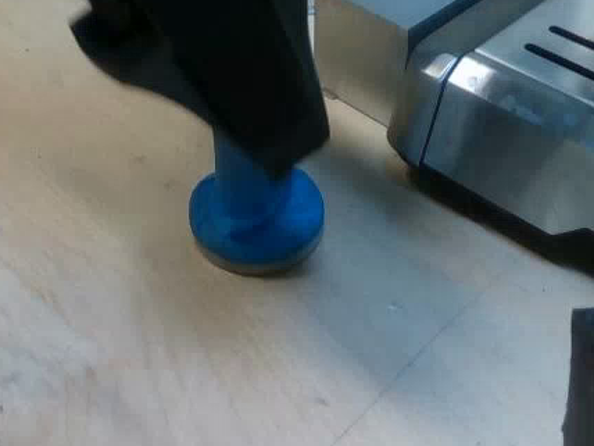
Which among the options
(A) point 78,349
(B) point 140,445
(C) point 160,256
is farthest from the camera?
(C) point 160,256

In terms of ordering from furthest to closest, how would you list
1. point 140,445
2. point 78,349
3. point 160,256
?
1. point 160,256
2. point 78,349
3. point 140,445

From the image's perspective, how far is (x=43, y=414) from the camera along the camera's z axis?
0.266 m

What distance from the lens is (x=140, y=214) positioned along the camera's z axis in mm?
328

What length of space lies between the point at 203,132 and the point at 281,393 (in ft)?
0.445

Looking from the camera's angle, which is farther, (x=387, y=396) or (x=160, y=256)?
(x=160, y=256)

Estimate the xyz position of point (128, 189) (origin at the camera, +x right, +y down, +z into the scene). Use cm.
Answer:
(-6.8, -1.3, 33.8)

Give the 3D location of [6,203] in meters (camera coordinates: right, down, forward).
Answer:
(-0.115, -0.008, 0.333)

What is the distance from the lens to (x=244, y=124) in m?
0.215

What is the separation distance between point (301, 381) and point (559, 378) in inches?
3.22

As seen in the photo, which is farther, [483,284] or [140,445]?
[483,284]

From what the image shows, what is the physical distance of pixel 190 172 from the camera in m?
0.345

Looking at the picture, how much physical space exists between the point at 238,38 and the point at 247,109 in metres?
0.024

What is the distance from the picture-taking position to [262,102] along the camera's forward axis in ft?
0.697

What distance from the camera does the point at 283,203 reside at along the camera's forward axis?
301 mm

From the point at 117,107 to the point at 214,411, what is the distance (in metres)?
0.165

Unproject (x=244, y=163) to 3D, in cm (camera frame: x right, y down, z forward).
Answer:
(-1.7, -2.0, 28.3)

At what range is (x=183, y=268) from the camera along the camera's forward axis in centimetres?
30.8

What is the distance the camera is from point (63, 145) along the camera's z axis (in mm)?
358

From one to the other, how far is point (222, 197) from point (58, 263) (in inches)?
2.63

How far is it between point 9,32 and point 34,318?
18.8 cm

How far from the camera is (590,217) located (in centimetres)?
28.3

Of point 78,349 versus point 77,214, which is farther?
point 77,214
